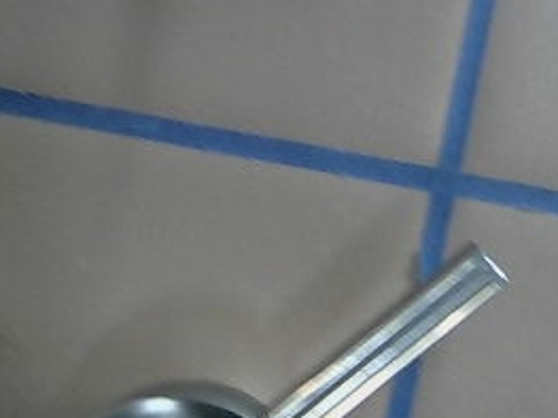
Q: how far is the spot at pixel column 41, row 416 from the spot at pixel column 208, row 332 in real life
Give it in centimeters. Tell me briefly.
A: Best guess: 7.2 cm.
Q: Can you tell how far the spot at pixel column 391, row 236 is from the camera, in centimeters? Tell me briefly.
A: It's 39.4 cm away.
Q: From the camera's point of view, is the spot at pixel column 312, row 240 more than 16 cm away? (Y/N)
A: Y.
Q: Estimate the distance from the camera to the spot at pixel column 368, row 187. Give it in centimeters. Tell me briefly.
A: Approximately 39.1 cm.
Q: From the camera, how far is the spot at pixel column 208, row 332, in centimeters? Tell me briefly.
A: 39.0 cm, roughly.
